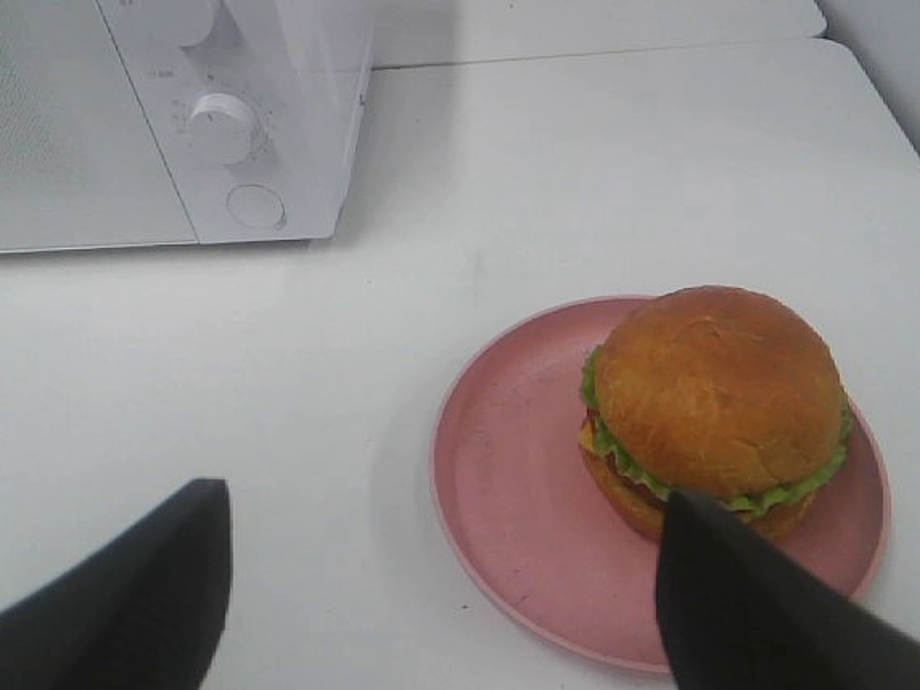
gap fingertips the pink plate at pixel (518, 504) - 28.8 centimetres
